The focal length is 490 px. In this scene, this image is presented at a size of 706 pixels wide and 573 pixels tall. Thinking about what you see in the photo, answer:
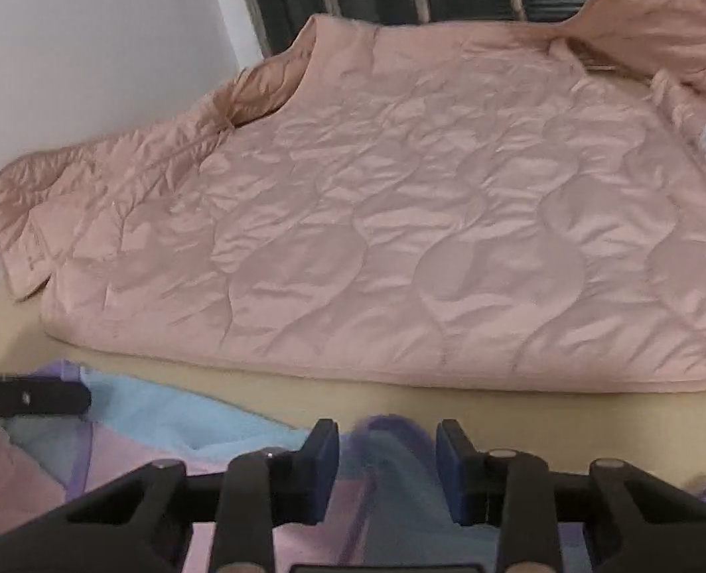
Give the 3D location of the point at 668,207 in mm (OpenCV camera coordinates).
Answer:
(187, -50, 251)

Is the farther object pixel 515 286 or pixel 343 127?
pixel 343 127

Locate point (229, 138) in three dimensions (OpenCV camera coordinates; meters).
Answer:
(-0.144, -0.170, 0.543)

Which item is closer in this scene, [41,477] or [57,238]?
[41,477]

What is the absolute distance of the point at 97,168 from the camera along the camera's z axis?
0.580m

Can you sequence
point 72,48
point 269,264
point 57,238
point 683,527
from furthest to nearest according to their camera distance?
point 72,48 > point 57,238 > point 269,264 > point 683,527

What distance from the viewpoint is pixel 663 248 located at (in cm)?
22.8

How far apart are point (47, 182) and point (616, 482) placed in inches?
25.89

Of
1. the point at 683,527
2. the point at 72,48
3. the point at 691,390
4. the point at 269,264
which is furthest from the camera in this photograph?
the point at 72,48

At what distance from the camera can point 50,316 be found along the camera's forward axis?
1.142ft

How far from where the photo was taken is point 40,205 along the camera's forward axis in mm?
526

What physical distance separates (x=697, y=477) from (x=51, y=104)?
0.728 m

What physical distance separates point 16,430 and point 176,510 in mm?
262

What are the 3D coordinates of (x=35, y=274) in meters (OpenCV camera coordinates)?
(-0.311, -0.016, 0.414)

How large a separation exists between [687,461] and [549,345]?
0.078 meters

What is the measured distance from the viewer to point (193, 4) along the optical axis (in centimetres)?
74.2

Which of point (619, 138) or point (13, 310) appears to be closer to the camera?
point (619, 138)

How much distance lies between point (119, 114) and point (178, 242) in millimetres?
419

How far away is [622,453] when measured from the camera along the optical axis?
0.158 meters

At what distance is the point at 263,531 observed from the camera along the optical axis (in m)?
0.066

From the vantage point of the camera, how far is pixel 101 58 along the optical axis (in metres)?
0.597

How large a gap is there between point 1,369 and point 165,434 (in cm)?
22.6

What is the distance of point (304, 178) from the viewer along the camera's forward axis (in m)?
0.399
